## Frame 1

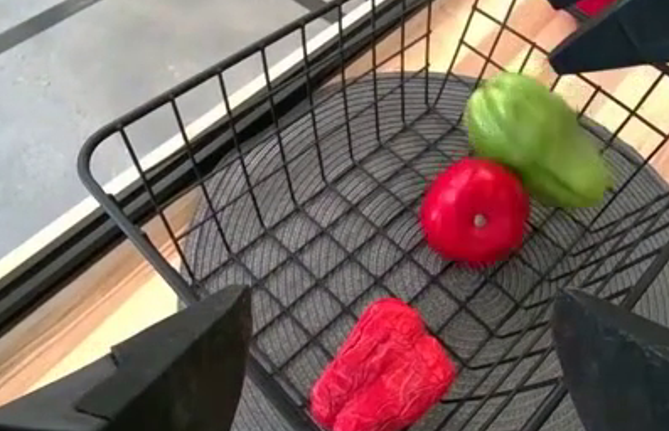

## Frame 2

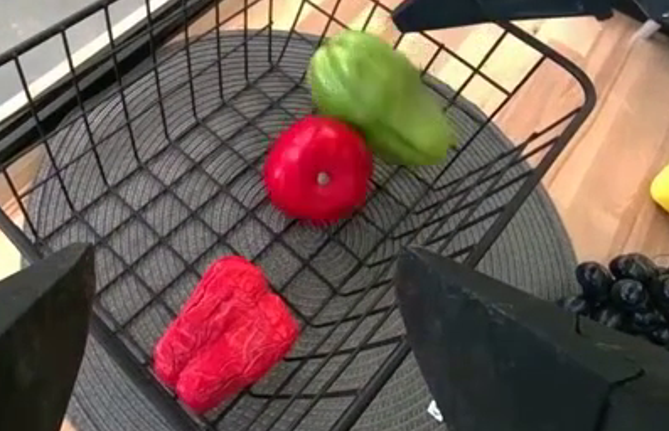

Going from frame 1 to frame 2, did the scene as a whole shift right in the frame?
no

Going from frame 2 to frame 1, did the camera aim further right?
no

